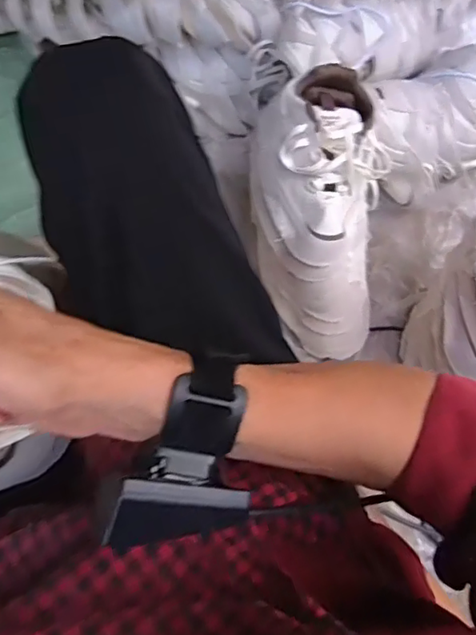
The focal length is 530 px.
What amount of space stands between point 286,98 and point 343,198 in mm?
126

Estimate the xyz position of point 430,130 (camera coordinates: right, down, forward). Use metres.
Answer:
(0.249, -0.244, 0.635)

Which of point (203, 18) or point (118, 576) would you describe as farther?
point (203, 18)

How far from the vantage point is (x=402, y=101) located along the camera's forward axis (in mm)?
626

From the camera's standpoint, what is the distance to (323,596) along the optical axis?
0.31 metres

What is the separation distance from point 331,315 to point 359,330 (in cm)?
7.8

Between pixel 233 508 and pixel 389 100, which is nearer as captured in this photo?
pixel 233 508

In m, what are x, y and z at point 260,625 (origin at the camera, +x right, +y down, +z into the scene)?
(0.012, 0.121, 0.249)

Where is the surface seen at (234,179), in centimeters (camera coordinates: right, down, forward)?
(-0.4, -21.1, 78.9)

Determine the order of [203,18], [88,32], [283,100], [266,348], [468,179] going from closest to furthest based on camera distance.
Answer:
[266,348]
[283,100]
[203,18]
[88,32]
[468,179]

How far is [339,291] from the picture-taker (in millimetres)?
650

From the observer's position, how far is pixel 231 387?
10.70 inches

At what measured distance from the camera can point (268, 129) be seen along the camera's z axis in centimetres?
57.3

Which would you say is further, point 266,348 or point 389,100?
point 389,100

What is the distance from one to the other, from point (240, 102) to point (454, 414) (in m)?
0.59

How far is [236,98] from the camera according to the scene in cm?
73.4

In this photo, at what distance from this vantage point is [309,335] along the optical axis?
2.380 feet

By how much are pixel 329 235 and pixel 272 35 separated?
0.30 meters

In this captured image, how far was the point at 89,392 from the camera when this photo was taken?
0.25 meters

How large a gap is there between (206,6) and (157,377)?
1.751 feet

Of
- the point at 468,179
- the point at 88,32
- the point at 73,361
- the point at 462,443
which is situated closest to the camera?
the point at 73,361

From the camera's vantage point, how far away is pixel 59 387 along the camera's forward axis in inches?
9.71

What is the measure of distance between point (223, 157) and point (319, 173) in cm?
26.1
